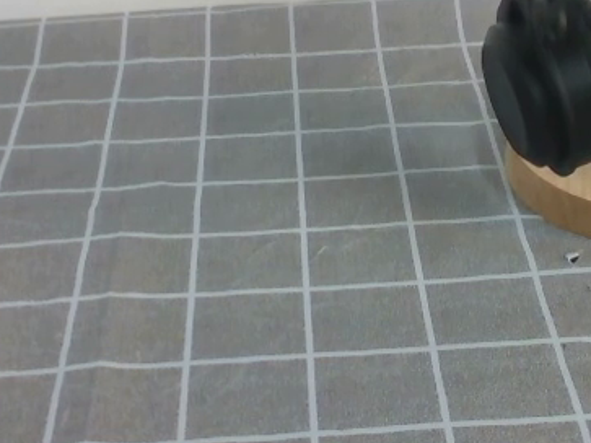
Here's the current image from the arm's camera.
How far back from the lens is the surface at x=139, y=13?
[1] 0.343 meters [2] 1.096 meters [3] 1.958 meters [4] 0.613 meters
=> [4]
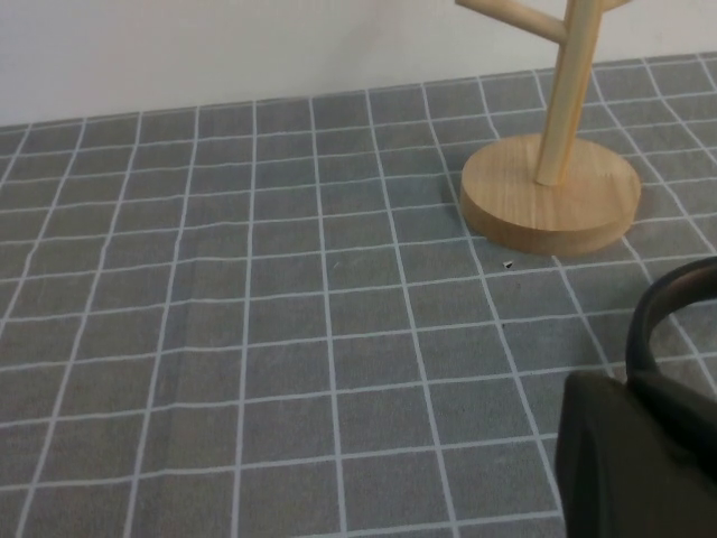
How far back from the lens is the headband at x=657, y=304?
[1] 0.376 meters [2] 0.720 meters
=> [1]
